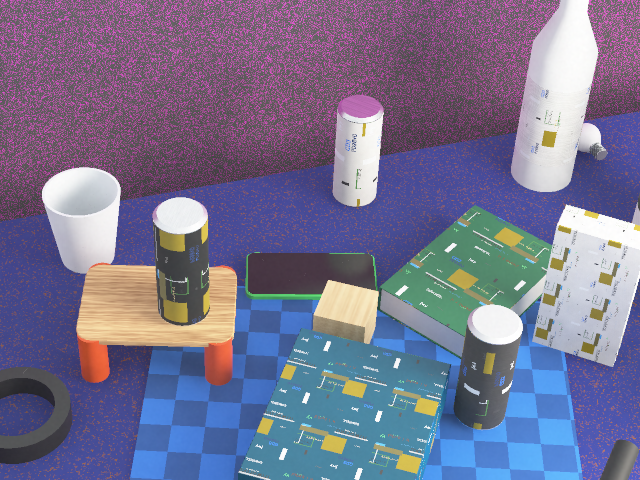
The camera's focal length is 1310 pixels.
**What's the depth of the point at x=331, y=71 in this frame?
A: 5.3 m B: 1.7 m C: 3.0 m D: 1.0 m**
B

**Along the viewing direction, how far away is the box seen at x=589, y=285?
A: 1.3 m B: 0.7 m C: 0.4 m**
A

**Let me know the depth of the can seen at x=181, y=261.
A: 1.3 m B: 2.2 m C: 0.7 m**
A

**how far away is the cup seen at x=84, y=231 from the camera in this shot
A: 2.7 m B: 1.4 m**
B

**The point at x=615, y=476 — depth?
A: 0.6 m B: 1.1 m**
B

